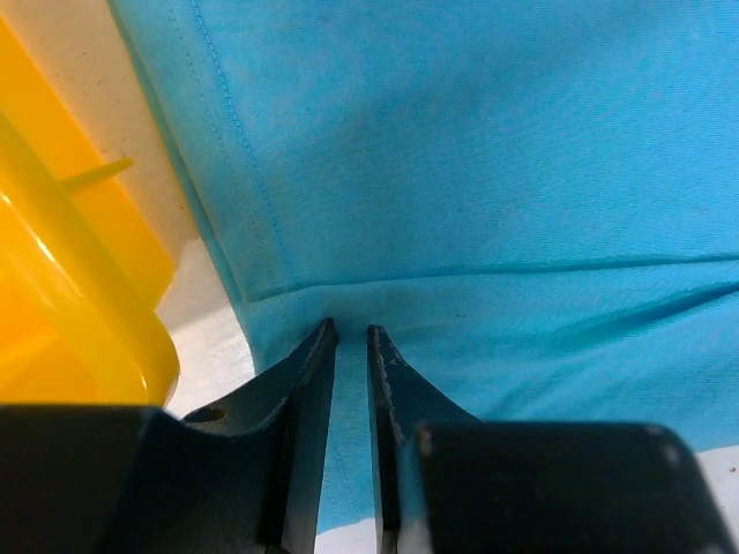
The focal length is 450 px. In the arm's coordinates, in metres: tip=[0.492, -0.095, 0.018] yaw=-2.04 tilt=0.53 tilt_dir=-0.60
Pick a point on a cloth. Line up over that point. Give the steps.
Cloth: pixel (491, 179)
Where the gripper would land: (349, 331)
Gap right in the picture ≈ 0.043 m
Gap up in the picture ≈ 0.050 m
Picture right, in the arm's axes = (cos(yaw), sin(yaw)) = (cos(-2.04), sin(-2.04)) = (-0.452, -0.892)
Picture up, in the arm's axes = (-sin(yaw), cos(yaw)) = (0.892, -0.452)
Move = gap right * picture right + gap up * picture up = 0.043 * (-0.452, -0.892) + 0.050 * (0.892, -0.452) = (0.025, -0.061) m
Goal = tip + move = (0.492, -0.095) + (0.025, -0.061) = (0.517, -0.156) m
Length of the move = sqrt(0.025^2 + (-0.061)^2) = 0.066 m
Lined up already (within 0.02 m)? 0.066 >= 0.02, so no
